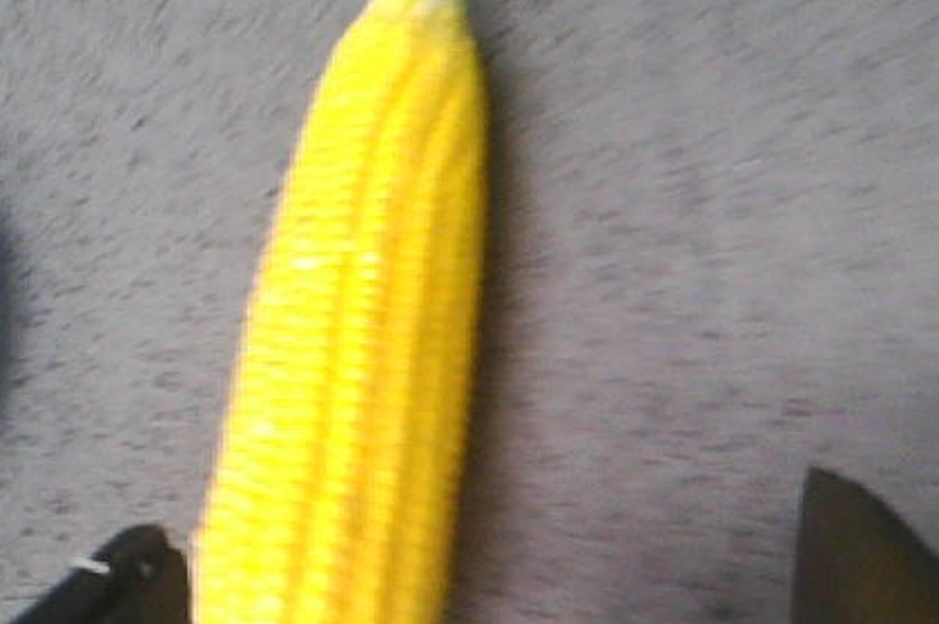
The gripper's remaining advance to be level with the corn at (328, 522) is 8.6 centimeters.
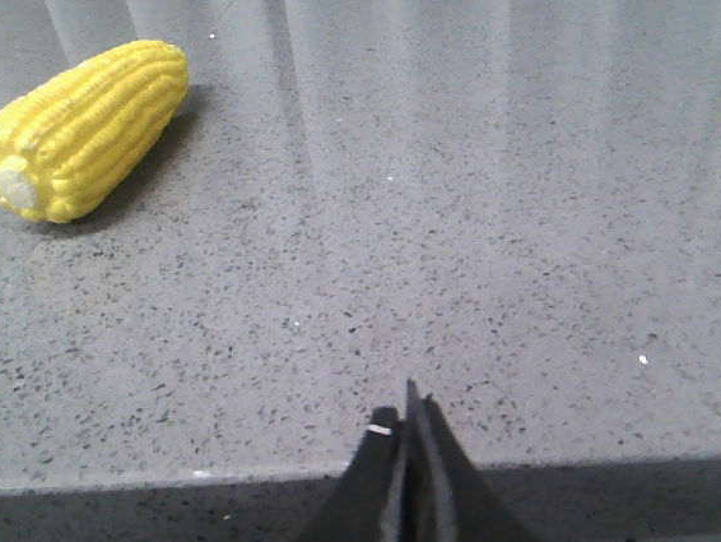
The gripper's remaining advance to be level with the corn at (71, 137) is 16.2 centimeters.
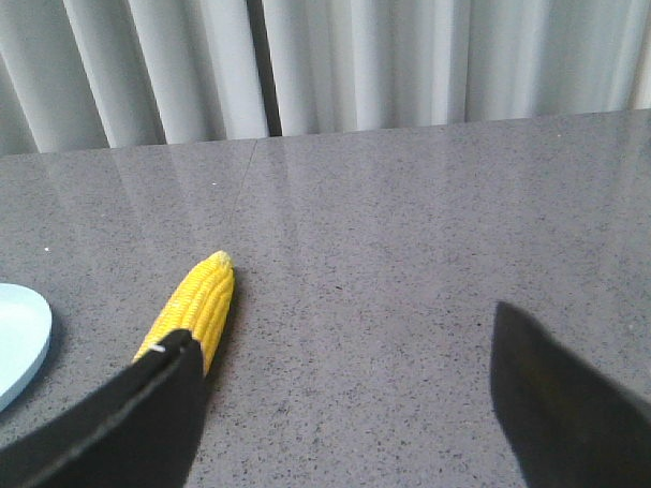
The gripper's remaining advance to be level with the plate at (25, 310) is 30.5 centimeters.
